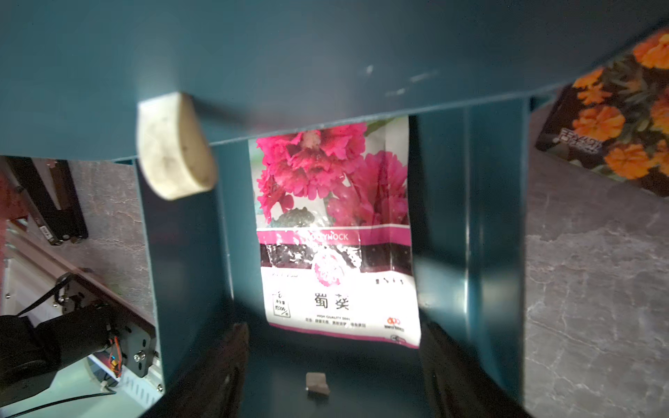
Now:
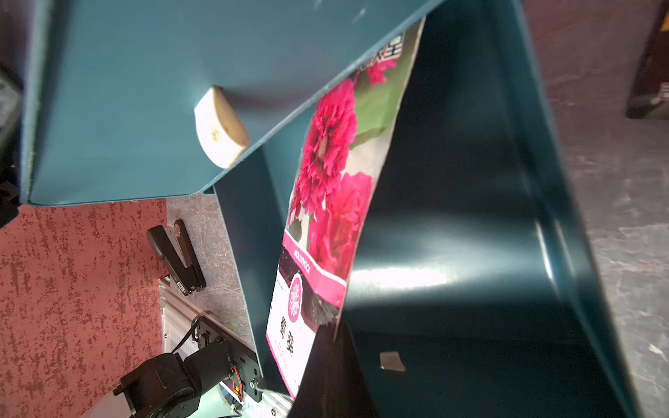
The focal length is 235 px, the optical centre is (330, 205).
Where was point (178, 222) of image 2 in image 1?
hidden
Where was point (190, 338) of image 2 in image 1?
[51, 300]
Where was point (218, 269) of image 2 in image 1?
[111, 218]
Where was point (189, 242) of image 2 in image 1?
[69, 177]
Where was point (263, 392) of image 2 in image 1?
[151, 366]
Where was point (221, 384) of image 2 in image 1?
[90, 357]
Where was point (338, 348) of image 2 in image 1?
on the gripper
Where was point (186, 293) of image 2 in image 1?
[54, 242]
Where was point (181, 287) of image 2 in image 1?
[46, 234]
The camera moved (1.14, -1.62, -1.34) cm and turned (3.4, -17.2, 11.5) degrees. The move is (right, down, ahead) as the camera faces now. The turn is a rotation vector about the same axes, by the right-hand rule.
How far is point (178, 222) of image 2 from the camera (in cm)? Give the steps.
Same point in image 1: hidden, so can't triangulate
Estimated depth ≈ 51.3 cm
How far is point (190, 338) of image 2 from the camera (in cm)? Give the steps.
Same point in image 1: (51, 300)
Lens distortion: small, but non-square pixels can throw off triangulation
Estimated depth ≈ 51.0 cm
